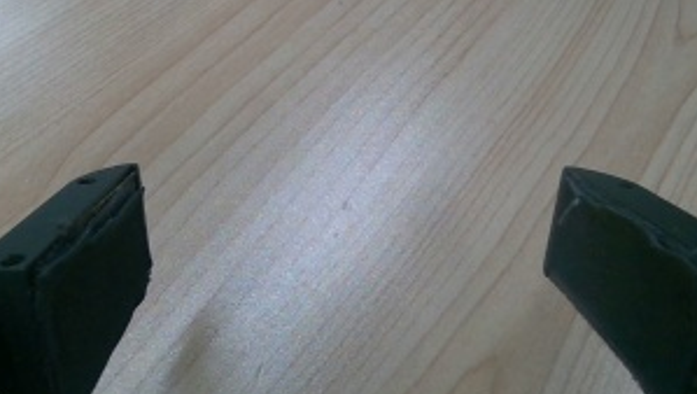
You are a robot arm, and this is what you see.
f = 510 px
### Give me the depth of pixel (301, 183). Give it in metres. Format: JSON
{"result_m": 0.148}

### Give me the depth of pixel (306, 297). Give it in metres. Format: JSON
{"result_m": 0.131}

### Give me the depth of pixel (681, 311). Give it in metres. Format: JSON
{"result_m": 0.073}

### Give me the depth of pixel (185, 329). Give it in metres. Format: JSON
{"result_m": 0.124}

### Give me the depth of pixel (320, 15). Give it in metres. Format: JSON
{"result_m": 0.182}

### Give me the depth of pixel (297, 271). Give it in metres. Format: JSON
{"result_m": 0.134}

